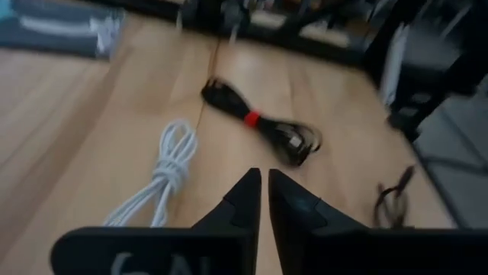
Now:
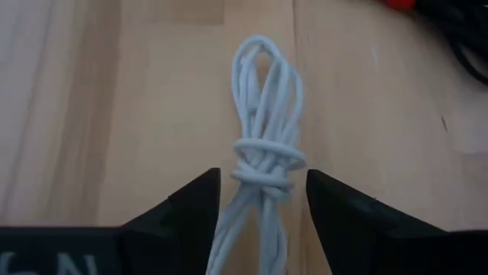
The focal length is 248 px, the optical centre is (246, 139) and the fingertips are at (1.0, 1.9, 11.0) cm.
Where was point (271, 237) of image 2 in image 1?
[163, 208]
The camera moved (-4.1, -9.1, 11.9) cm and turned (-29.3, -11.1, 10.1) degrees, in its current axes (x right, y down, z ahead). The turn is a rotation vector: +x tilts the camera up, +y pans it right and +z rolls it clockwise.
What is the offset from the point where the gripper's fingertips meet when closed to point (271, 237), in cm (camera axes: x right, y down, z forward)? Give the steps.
Match in image 1: (163, 208)
Lens distortion: small
With the camera's turn undone = (163, 208) rotated by (29.3, 11.1, -10.1) degrees = (217, 87)
Shift in y = 87 − 237 = -150 px
Pixels from centre = 87 − 139 = -52 px
Depth = (focal length × move down − pixels from centre × move ahead) ÷ shift = (248 × (-9.1) − (-52) × 11.9) ÷ (-150) = (-2256.8 − (-618.8)) ÷ (-150) = -1638 ÷ (-150) = 10.9 cm
Right of the camera = (x − centre x) × depth ÷ focal length = (271 − 246) × 10.9 ÷ 248 = 1.1 cm
Down from the camera = (y − centre y) × depth ÷ focal length = (237 − 139) × 10.9 ÷ 248 = 4.3 cm
Offset = (right, down, depth) − fingertips = (1.1, 4.3, 10.9) − (1.0, 1.9, 11.0) = (0.1, 2.4, -0.1) cm
Between the fingers? no
